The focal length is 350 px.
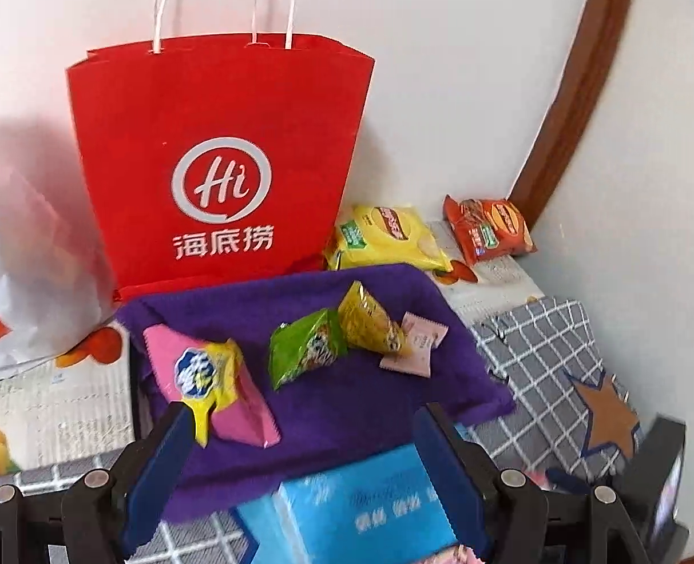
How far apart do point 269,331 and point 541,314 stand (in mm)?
398

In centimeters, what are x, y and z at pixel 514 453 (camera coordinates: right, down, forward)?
(18.2, 17.3, 30.8)

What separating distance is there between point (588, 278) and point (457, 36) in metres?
0.47

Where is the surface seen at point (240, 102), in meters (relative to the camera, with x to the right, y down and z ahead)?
(-0.073, -0.134, 0.226)

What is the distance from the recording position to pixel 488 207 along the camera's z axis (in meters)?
0.58

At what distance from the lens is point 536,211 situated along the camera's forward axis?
63.3cm

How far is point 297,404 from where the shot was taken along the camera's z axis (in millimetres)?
299

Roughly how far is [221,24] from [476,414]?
43.6 cm

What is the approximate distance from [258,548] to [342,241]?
33.4 cm

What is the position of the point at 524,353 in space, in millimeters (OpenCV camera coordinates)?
(235, 87, 414)

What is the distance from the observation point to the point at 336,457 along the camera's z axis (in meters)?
0.26

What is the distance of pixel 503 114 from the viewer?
488 millimetres

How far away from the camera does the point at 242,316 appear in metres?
0.35

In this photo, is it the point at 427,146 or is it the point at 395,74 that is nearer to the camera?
the point at 395,74

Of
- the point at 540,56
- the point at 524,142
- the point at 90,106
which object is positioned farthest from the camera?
the point at 524,142

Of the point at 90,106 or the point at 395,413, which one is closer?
the point at 90,106

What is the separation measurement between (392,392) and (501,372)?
0.487 feet

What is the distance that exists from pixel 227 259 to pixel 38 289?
0.19 metres

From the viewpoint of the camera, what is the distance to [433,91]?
0.41m

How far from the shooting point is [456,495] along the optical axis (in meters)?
0.07

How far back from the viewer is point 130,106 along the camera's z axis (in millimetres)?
188

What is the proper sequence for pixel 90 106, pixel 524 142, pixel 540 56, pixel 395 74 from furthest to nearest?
pixel 524 142
pixel 540 56
pixel 395 74
pixel 90 106
